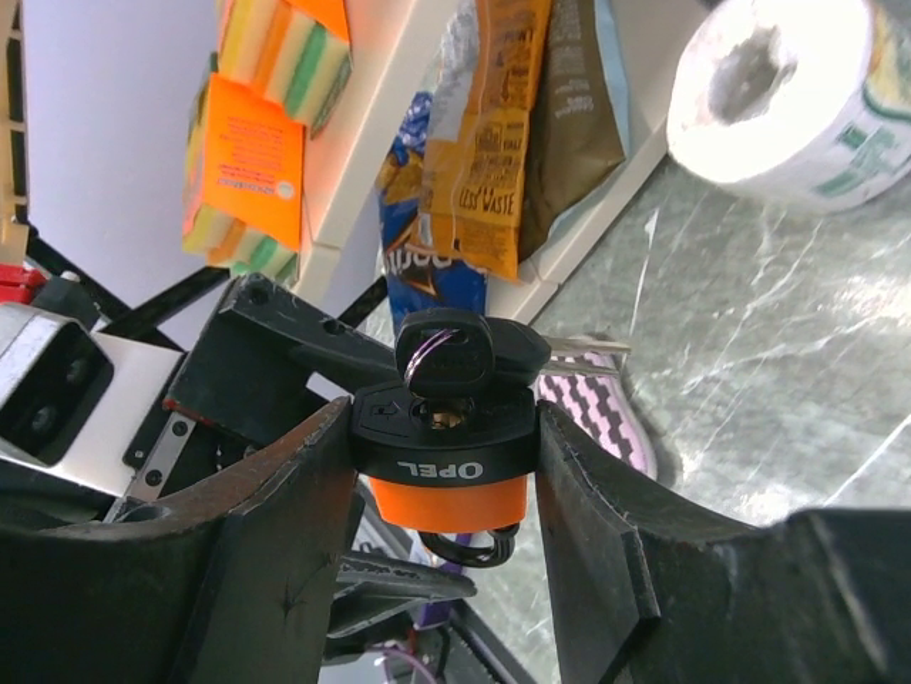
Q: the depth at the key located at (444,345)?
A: 130 mm
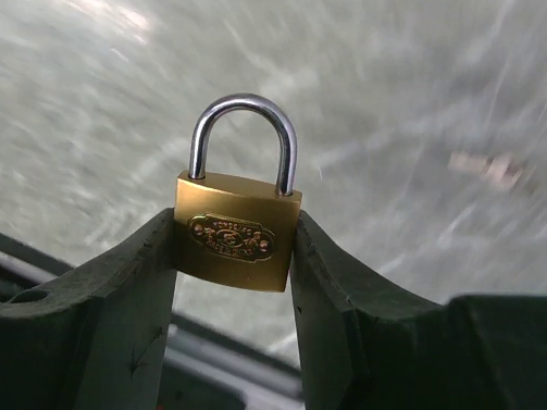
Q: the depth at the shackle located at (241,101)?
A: 118 mm
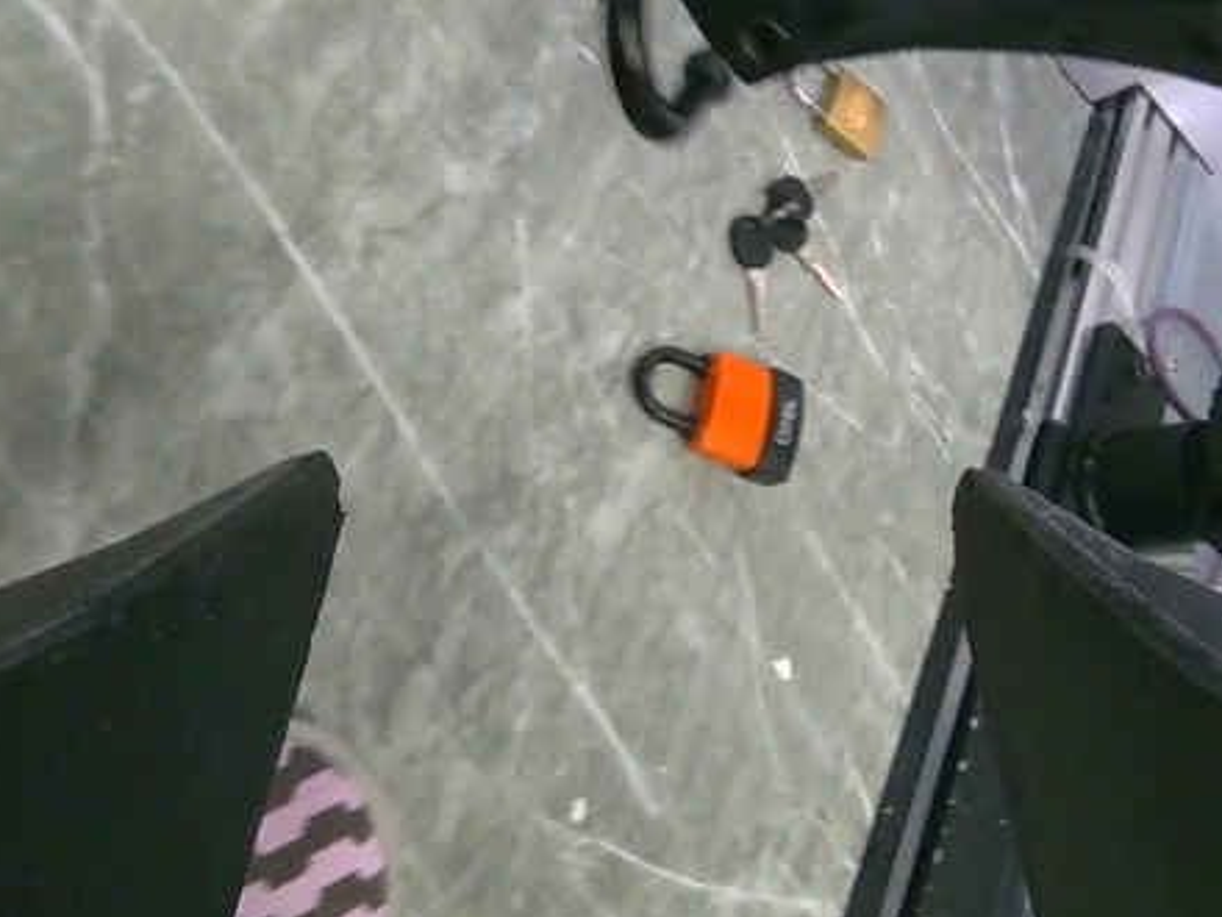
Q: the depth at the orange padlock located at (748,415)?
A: 431 mm
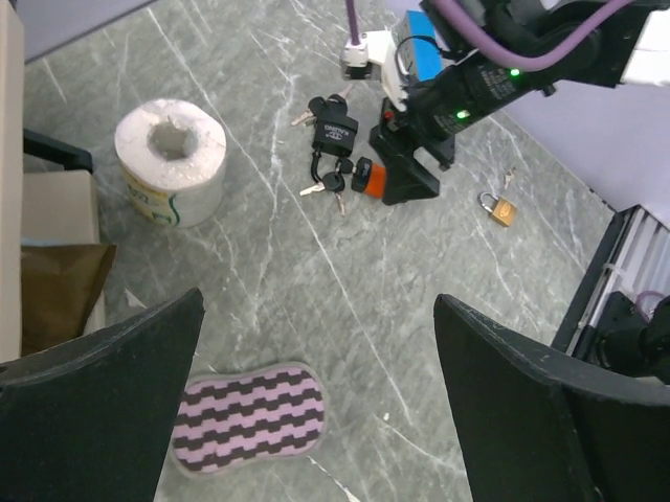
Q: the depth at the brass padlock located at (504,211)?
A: 591 mm
